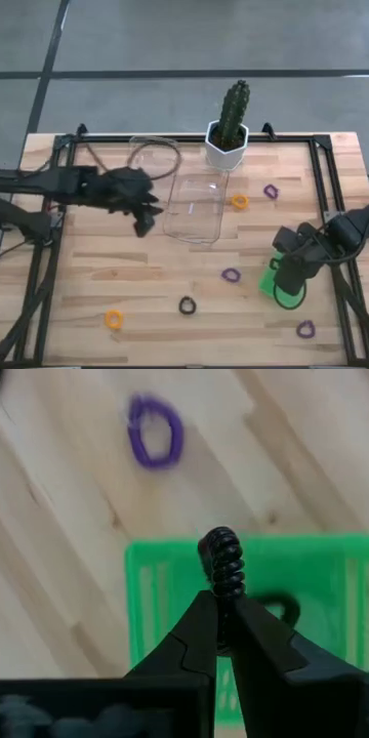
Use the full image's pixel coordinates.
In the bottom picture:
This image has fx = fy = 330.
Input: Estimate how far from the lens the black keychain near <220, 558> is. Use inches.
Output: About 4.1in
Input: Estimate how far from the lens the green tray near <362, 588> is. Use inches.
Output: About 7.8in
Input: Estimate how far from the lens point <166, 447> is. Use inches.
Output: About 9.8in
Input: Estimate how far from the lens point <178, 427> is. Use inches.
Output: About 9.6in
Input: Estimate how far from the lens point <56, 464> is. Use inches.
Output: About 10.6in
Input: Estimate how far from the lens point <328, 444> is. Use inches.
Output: About 8.8in
